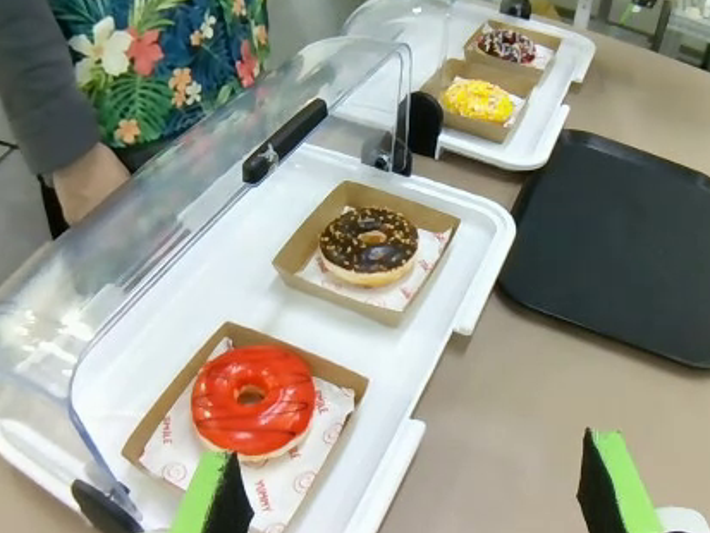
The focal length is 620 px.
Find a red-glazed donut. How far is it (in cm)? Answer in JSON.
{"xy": [253, 396], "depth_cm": 46.0}
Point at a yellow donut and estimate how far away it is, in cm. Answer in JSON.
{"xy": [475, 97], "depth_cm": 78.0}
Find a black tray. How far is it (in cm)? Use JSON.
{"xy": [624, 251], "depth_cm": 64.4}
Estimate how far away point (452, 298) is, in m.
0.569
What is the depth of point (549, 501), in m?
0.438
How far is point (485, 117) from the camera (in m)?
0.761
